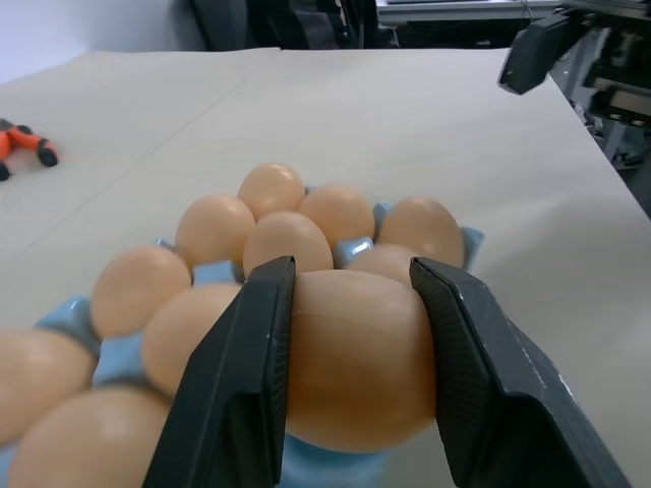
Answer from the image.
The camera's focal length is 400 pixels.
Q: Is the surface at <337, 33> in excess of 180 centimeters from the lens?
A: no
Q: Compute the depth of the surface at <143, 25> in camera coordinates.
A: 83.2 centimeters
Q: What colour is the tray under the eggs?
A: The tray is light blue.
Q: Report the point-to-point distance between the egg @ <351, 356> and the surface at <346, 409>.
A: 1.0 centimeters
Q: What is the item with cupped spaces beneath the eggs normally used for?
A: Holding and protecting eggs.
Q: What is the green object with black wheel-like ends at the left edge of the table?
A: It's orange, not green; its exact identity is unclear.
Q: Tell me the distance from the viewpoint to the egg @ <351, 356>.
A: 8.0 centimeters
